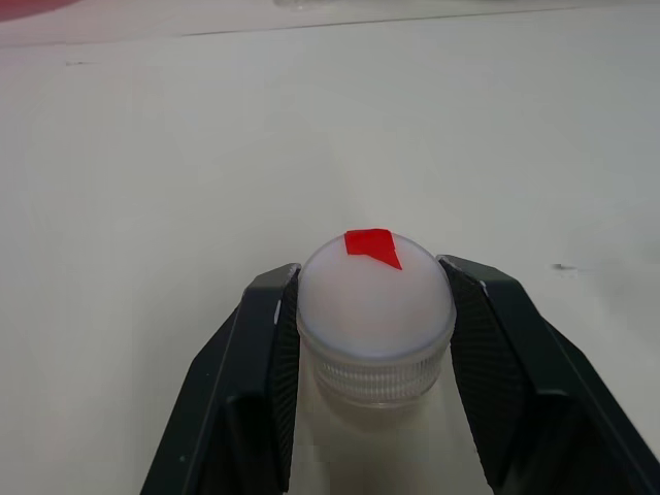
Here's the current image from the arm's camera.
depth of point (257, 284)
8 cm.

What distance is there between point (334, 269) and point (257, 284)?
2 cm.

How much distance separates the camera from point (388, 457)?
9 cm.

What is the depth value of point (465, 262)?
9 cm.

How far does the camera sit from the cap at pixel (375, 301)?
8 cm.

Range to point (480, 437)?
7 cm.

